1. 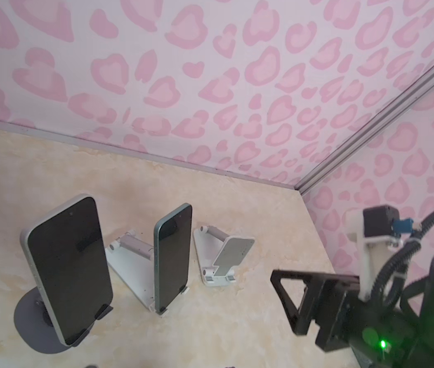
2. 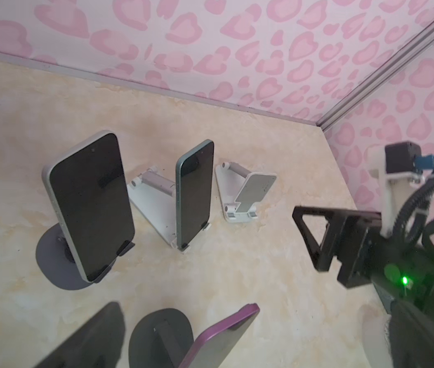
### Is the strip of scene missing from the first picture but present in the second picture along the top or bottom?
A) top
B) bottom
B)

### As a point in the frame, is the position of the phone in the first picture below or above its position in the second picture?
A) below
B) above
A)

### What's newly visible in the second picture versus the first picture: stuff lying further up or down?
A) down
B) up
A)

